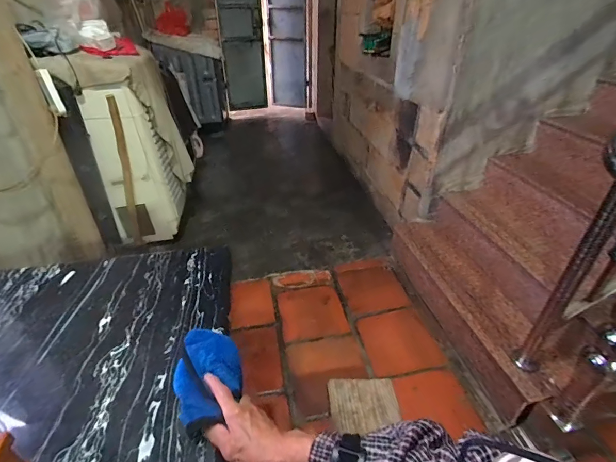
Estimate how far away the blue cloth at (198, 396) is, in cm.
48.9
